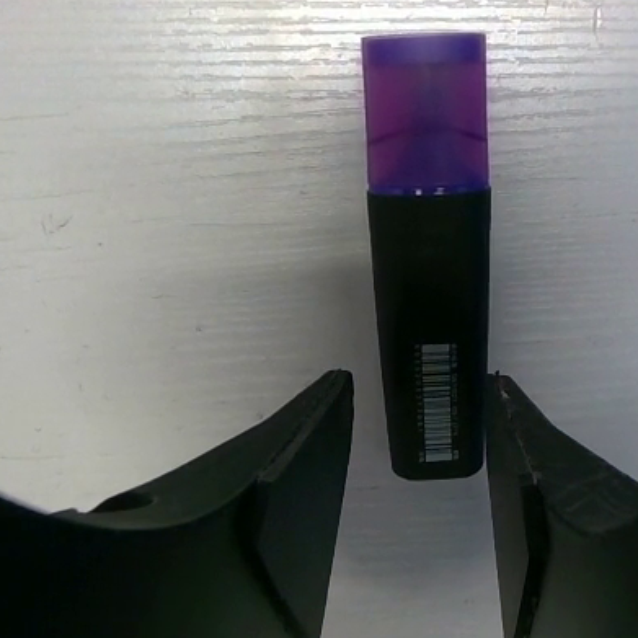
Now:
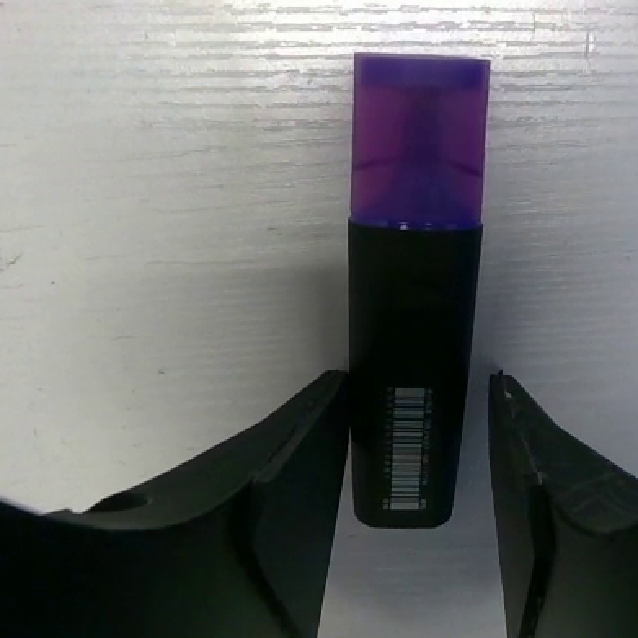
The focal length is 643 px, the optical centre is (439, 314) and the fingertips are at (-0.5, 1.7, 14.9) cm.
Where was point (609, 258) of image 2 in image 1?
[616, 220]
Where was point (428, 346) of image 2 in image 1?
[450, 300]
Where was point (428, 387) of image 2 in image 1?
[452, 342]
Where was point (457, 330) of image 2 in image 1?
[477, 285]
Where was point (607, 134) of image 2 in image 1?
[614, 103]
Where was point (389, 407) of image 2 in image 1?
[417, 363]
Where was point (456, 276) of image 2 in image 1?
[468, 236]
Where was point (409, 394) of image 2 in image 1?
[434, 350]
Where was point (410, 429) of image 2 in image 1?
[438, 384]
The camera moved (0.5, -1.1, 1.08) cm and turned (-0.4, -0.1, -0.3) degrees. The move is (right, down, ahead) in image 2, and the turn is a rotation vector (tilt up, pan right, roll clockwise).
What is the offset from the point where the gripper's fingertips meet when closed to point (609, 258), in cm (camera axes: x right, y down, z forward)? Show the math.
Match in image 1: (616, 220)
Lens distortion: small
Corrected for the turn = (616, 220) rotated by (0.4, 0.1, 0.3) degrees = (618, 216)
Shift in y = 216 − 258 = -42 px
Pixels from centre = 216 − 314 = -98 px
Depth = (focal length × move down − pixels from centre × move ahead) / shift = (643 × (-1.1) − (-98) × 1.08) / (-42) = (-707.3 − (-105.84)) / (-42) = -601.46 / (-42) = 14.3 cm
Right of the camera = (x − centre x) × depth / focal length = (609 − 439) × 14.3 / 643 = 3.8 cm
Down from the camera = (y − centre y) × depth / focal length = (258 − 314) × 14.3 / 643 = -1.2 cm
From the fingertips = (right, down, depth) − fingertips = (3.8, -1.2, 14.3) − (-0.5, 1.7, 14.9) = (4.3, -2.9, -0.6) cm
Would the fingertips close on that exact spot? no
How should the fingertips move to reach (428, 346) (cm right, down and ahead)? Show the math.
Match in image 1: (450, 300)
Lens distortion: small
Corrected for the turn = (450, 300) rotated by (0.4, 0.1, 0.3) degrees = (451, 296)
Shift in y = 296 − 346 = -50 px
Pixels from centre = 296 − 314 = -18 px
Depth = (focal length × move down − pixels from centre × move ahead) / shift = (643 × (-1.1) − (-18) × 1.08) / (-50) = (-707.3 − (-19.44)) / (-50) = -687.86 / (-50) = 13.8 cm
Right of the camera = (x − centre x) × depth / focal length = (428 − 439) × 13.8 / 643 = -0.2 cm
Down from the camera = (y − centre y) × depth / focal length = (346 − 314) × 13.8 / 643 = 0.7 cm
From the fingertips = (right, down, depth) − fingertips = (-0.2, 0.7, 13.8) − (-0.5, 1.7, 14.9) = (0.3, -1.0, -1.1) cm
Would the fingertips close on that exact spot? maybe
